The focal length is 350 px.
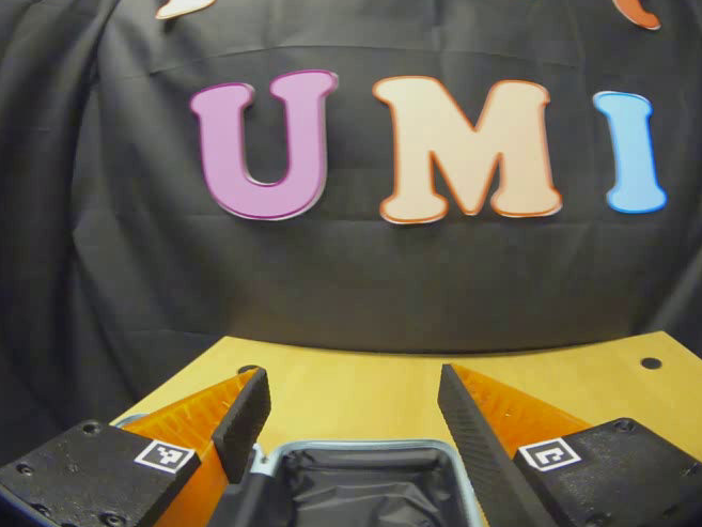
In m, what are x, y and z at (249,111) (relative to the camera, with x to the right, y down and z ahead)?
(-0.177, -0.291, 0.514)

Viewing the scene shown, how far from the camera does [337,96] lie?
49.1 cm

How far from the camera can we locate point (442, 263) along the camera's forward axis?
0.567 meters

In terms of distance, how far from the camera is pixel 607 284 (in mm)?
546

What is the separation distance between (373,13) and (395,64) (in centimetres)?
12.6

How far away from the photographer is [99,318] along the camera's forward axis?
71.3 cm

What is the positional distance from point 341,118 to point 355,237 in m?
0.226

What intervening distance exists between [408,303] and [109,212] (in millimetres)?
659

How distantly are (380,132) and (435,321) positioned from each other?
38.7cm

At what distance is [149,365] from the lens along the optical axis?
0.735 meters

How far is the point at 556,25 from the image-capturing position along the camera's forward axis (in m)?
0.393

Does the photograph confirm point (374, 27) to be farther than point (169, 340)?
No

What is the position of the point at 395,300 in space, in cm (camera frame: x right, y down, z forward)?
(7.9, 7.6, 60.0)

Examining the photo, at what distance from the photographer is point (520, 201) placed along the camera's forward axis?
20.28 inches

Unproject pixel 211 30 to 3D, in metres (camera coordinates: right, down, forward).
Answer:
(-0.273, -0.492, 0.465)

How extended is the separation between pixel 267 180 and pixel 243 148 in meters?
0.079

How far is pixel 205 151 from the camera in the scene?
0.543m

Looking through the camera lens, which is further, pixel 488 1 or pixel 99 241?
pixel 99 241

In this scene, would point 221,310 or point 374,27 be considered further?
point 221,310

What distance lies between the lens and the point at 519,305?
57.9cm

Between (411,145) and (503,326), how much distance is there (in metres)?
0.412
